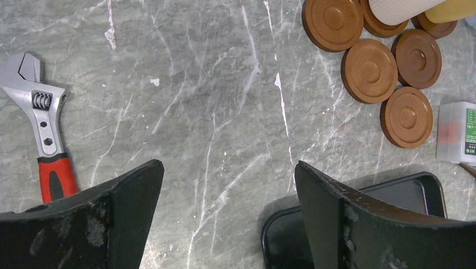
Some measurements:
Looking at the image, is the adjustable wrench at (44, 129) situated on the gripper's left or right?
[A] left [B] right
[A] left

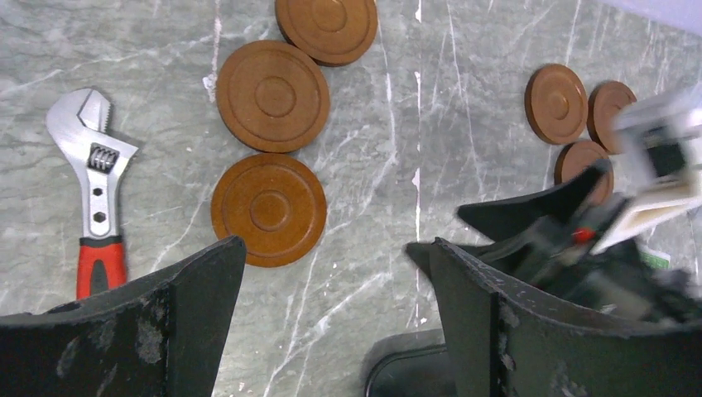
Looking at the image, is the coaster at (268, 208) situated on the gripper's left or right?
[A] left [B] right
[A] left

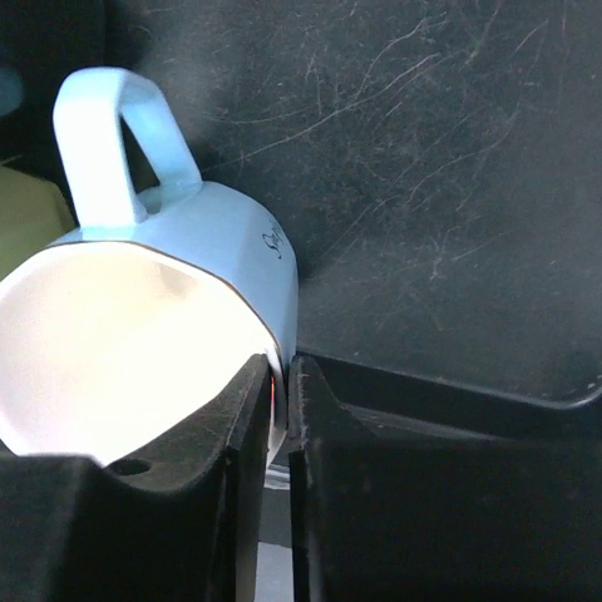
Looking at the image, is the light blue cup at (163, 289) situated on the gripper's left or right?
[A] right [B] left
[B] left

